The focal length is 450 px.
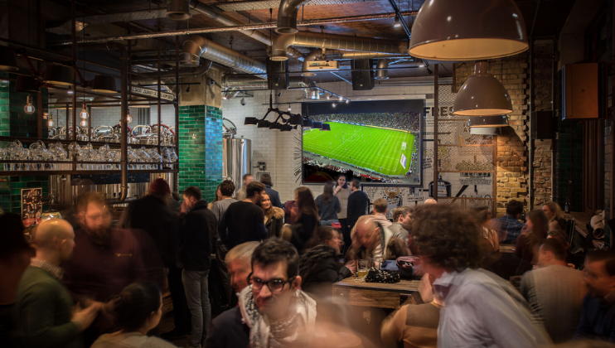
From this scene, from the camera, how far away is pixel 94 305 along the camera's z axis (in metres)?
2.73

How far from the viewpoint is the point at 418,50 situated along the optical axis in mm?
2018

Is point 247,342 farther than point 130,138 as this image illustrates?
No

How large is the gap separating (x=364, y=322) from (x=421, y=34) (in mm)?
2927

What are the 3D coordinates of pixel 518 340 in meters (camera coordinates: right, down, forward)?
(0.65, 0.52, 1.38)

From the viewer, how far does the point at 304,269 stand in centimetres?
308

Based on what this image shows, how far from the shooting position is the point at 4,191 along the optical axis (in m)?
5.36

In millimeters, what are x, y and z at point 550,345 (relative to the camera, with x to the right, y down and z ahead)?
(802, 564, 1470)

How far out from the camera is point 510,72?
7121 millimetres

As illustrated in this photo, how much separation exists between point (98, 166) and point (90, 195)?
117 inches

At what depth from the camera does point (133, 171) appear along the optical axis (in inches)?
205

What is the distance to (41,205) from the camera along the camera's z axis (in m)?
5.67

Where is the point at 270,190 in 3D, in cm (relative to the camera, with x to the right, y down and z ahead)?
(-54, 25, 655)

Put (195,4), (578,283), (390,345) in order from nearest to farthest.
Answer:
(578,283)
(390,345)
(195,4)

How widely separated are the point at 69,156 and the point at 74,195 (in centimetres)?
198

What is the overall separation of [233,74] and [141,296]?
8.19 meters

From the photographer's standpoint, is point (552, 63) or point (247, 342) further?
point (552, 63)

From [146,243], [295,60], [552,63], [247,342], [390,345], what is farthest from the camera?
[295,60]

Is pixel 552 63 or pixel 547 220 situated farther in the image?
pixel 552 63

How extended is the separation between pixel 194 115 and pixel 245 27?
374 cm

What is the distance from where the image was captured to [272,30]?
7.35 meters

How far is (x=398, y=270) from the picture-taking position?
13.2 ft

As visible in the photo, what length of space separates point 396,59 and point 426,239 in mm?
7202
